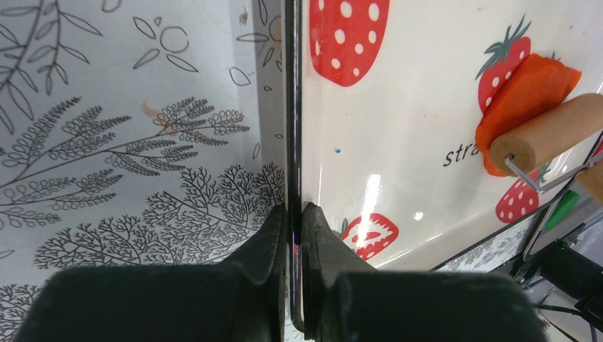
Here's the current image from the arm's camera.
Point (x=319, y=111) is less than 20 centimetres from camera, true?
Yes.
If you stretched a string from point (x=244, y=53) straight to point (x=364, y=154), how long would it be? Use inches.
3.2 inches.
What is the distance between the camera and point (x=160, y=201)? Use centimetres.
11.7 centimetres.
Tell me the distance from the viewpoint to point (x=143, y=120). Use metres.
0.100 metres.
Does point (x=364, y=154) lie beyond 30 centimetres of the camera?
No.
